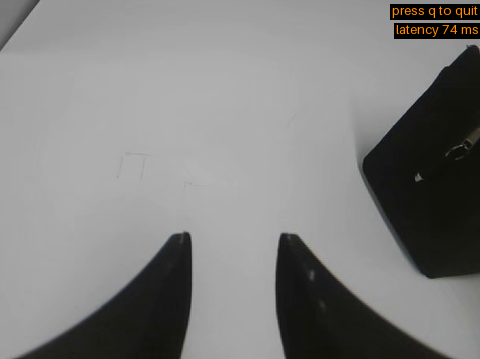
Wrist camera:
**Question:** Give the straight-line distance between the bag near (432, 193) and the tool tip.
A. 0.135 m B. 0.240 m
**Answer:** B

